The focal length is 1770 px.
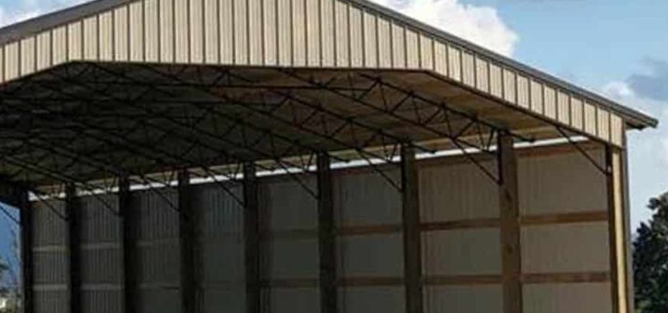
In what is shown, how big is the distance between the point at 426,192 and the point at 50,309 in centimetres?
1029

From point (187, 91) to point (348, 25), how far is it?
141 inches

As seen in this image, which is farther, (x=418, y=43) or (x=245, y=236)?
(x=245, y=236)

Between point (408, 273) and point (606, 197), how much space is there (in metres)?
3.19

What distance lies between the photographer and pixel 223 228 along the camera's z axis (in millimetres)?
24881

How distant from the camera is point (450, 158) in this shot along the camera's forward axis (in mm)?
20739

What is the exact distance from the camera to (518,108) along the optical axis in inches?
709

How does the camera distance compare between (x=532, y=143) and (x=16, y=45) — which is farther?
(x=532, y=143)

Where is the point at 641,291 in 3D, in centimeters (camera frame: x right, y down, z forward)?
(995, 438, 5845)

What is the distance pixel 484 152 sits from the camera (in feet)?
66.4

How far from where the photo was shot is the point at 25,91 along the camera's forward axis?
20.1m

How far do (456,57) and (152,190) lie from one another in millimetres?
9749

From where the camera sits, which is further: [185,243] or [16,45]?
[185,243]

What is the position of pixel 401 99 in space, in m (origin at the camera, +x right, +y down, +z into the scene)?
(0.74, -0.62, 19.49)

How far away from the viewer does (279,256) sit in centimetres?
2370

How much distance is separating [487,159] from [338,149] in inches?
109

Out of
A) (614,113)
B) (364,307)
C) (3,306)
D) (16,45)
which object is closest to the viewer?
(16,45)

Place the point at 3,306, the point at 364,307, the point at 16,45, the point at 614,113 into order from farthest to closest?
the point at 3,306, the point at 364,307, the point at 614,113, the point at 16,45

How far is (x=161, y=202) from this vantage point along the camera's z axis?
1032 inches

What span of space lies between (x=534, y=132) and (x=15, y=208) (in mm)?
12924

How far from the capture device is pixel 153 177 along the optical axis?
2640 cm

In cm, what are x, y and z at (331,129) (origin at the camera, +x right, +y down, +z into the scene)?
(-4, -33, 2186)

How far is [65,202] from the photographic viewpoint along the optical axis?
2871 cm
